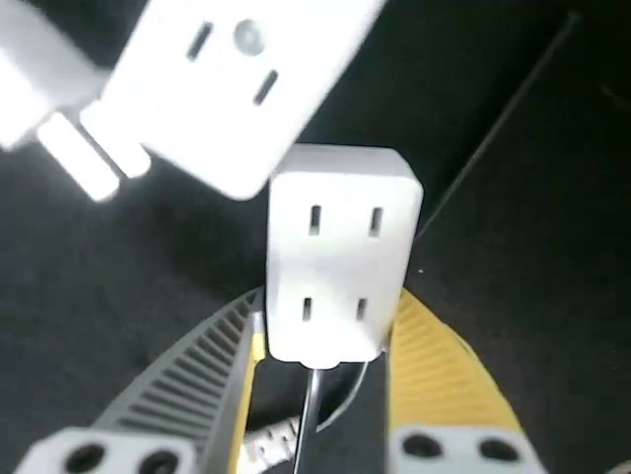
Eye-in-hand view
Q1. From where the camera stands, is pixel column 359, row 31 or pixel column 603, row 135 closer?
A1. pixel column 359, row 31

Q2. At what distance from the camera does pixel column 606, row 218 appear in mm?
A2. approx. 114 mm

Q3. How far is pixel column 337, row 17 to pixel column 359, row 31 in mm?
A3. approx. 4 mm

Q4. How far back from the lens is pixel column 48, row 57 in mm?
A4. approx. 76 mm

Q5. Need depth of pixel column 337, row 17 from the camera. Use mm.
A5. approx. 70 mm

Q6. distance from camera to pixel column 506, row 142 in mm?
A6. approx. 102 mm

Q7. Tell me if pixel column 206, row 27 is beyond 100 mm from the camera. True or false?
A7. false

